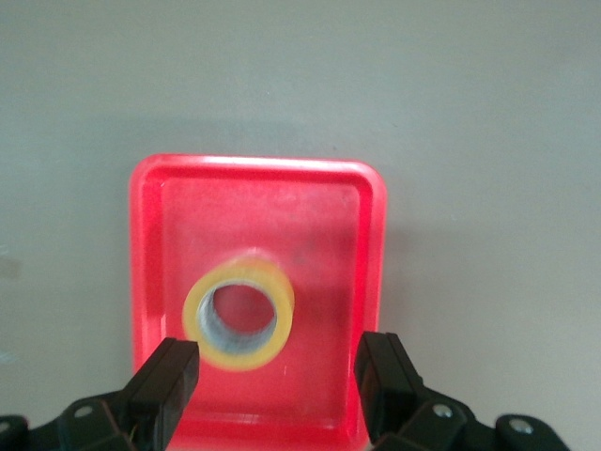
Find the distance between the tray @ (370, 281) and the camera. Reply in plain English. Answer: The camera sees the tray @ (370, 281) at a depth of 382 mm.
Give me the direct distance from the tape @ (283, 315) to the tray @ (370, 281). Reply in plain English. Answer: The distance of the tape @ (283, 315) from the tray @ (370, 281) is about 98 mm.
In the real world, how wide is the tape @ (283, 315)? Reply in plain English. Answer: The tape @ (283, 315) is roughly 114 mm across.
